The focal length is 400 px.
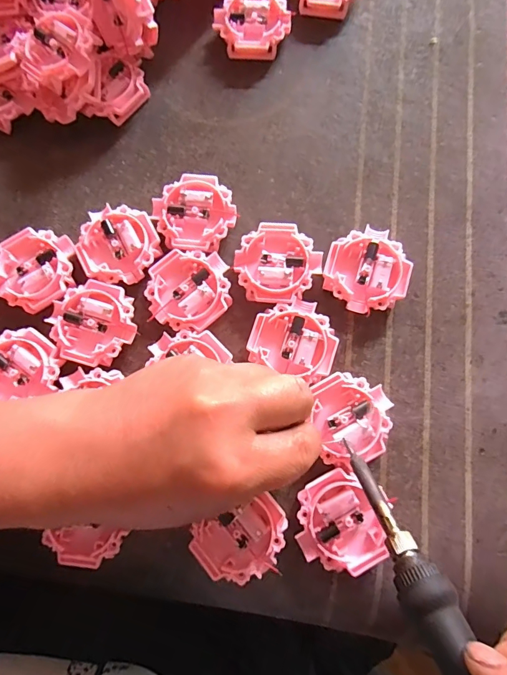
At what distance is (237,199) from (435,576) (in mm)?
239

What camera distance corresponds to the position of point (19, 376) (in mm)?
250

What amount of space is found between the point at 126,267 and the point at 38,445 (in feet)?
0.416

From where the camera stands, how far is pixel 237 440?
0.543 ft

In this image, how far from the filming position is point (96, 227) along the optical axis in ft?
0.863

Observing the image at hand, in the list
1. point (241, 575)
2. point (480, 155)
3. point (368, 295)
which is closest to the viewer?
point (241, 575)

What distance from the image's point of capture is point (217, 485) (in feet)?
0.520

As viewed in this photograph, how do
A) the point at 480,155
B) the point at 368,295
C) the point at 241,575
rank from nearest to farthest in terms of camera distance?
the point at 241,575 → the point at 368,295 → the point at 480,155

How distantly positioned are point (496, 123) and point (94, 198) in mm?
291

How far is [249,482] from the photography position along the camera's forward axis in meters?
0.163

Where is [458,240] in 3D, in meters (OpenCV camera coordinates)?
(0.138, -0.065, 0.271)

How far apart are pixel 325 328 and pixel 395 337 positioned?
0.158 feet

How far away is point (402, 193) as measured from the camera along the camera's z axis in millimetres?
278

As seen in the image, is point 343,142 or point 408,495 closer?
point 408,495

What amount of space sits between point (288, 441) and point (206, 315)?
0.349 feet

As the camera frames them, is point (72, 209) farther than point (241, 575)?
Yes

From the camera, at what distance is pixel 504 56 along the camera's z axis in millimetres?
295

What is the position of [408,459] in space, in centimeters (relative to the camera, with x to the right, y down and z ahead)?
(9.4, 7.4, 24.9)

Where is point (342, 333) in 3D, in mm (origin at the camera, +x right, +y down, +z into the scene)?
(58, -3, 263)

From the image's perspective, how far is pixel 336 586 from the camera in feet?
0.786

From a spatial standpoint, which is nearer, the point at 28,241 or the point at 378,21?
the point at 28,241

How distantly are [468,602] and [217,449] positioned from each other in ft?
0.617

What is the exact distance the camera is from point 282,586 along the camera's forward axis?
24.5cm
